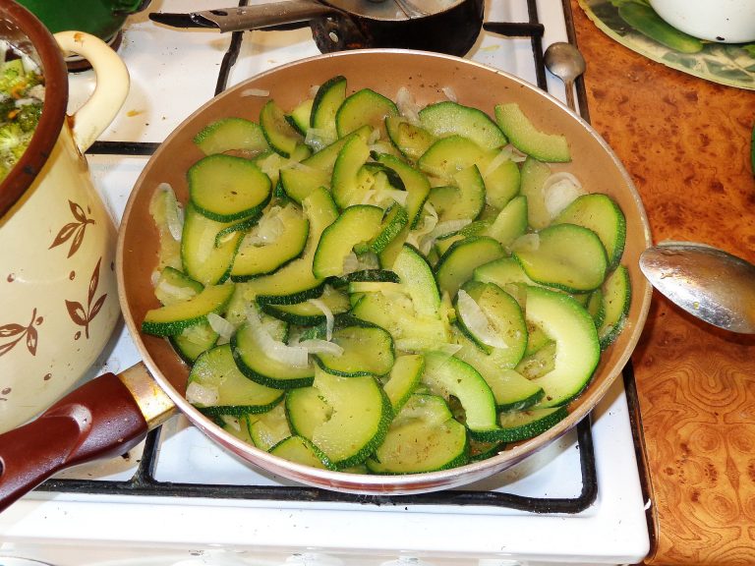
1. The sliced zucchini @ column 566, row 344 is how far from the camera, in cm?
57.0 centimetres
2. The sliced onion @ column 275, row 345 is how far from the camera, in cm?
56.6 centimetres
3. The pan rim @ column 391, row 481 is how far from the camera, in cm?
50.7 centimetres
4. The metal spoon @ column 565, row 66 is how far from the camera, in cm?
72.4 centimetres
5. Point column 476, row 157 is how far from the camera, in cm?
65.5 centimetres
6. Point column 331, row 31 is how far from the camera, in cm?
71.3 centimetres
